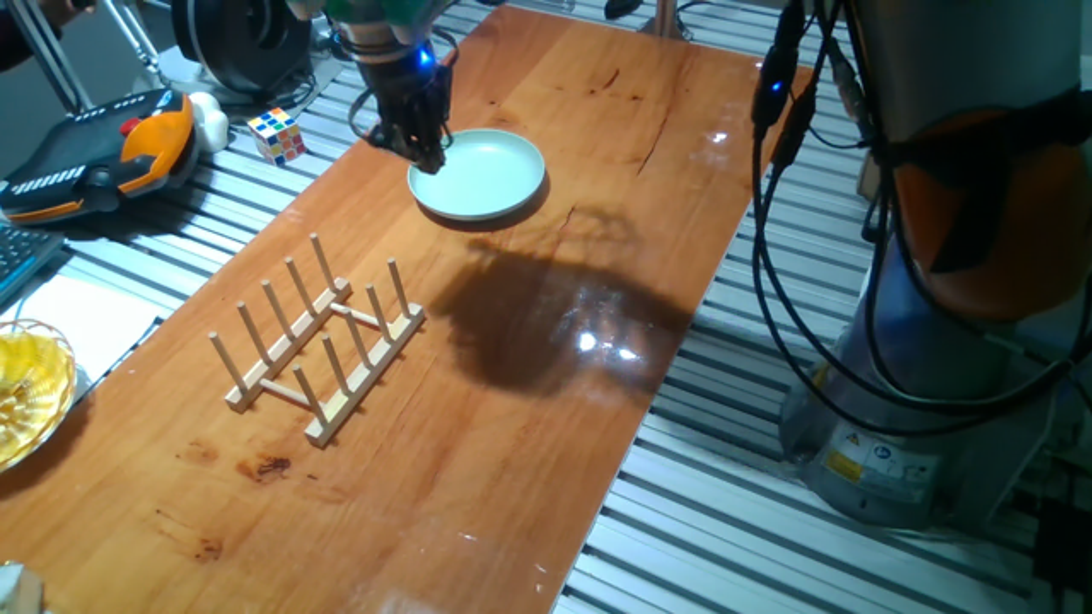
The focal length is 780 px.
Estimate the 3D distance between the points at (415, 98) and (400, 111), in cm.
2.6
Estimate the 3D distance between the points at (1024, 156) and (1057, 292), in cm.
8.7
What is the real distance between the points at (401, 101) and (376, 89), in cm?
3.0
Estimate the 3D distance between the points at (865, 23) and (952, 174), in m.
0.106
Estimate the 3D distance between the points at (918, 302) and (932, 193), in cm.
8.1
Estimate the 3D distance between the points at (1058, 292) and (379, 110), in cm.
59.4
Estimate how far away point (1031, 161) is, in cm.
44.9
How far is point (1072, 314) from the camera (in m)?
0.479
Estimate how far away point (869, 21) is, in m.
0.475
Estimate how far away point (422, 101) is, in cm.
80.7
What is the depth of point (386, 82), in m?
0.745
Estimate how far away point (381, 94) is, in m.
0.759
